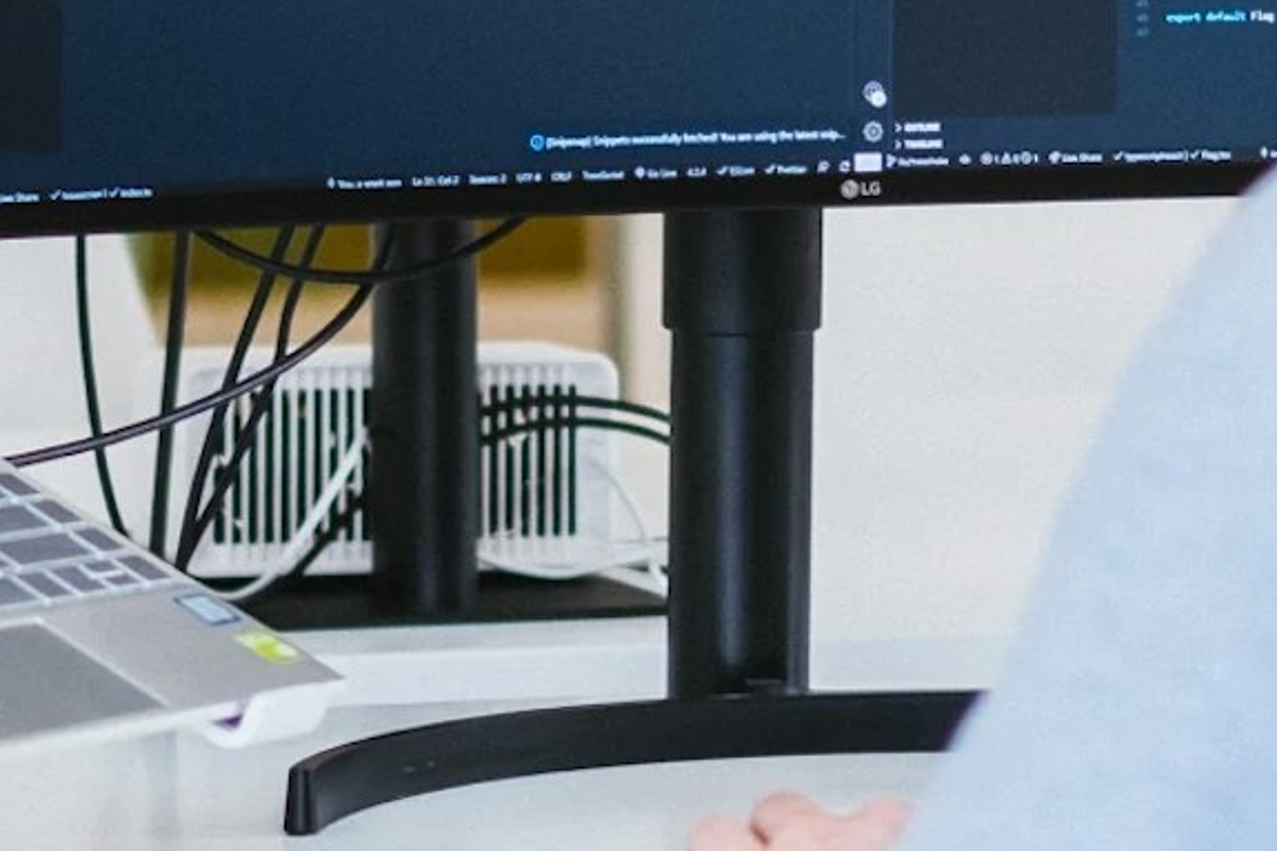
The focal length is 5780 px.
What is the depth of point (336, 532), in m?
2.30
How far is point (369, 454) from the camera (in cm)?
228.2
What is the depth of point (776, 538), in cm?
213.7
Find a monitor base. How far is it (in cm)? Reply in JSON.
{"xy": [614, 741], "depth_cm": 205.8}
